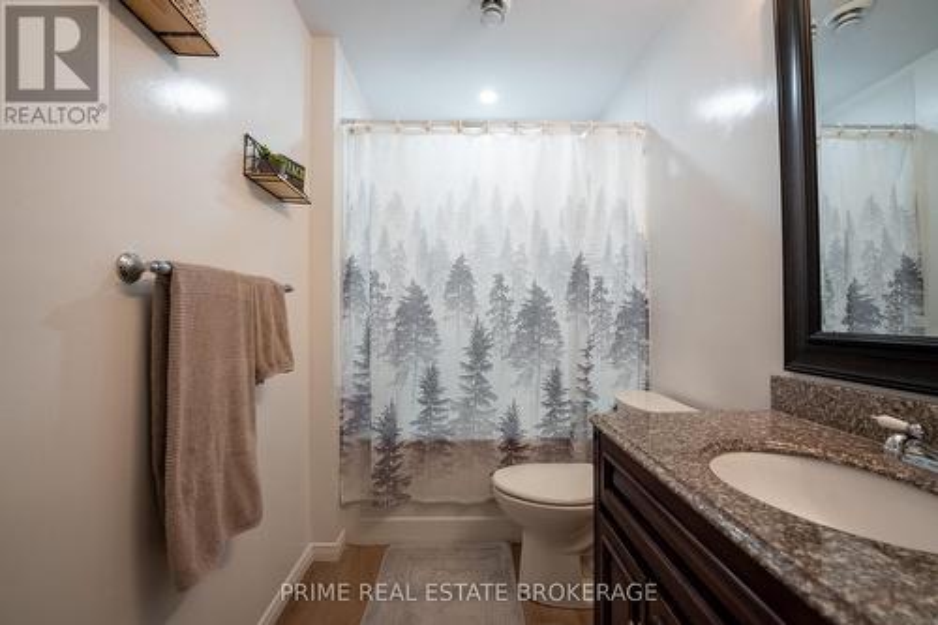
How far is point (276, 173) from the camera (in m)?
1.35
